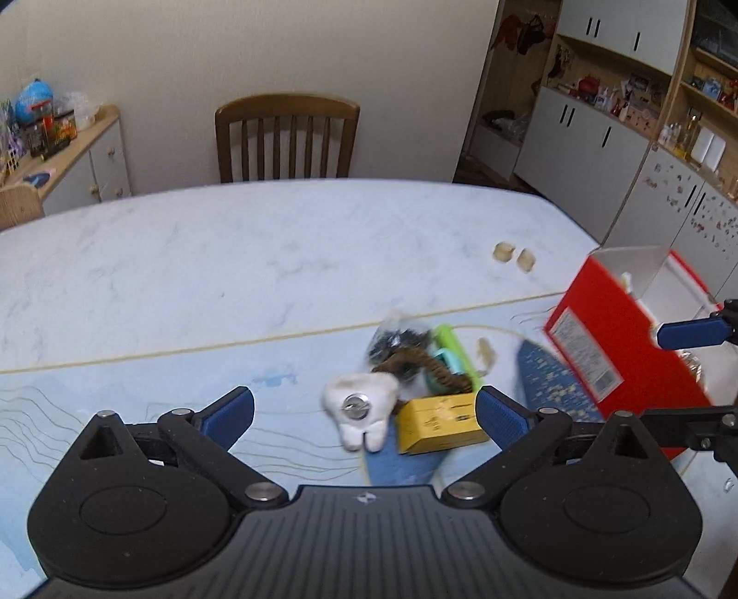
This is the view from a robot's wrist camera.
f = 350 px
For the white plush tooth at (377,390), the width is 4.7 cm.
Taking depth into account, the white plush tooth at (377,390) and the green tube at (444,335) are 9.9 cm apart.
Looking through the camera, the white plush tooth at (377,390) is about 23.5 cm away.
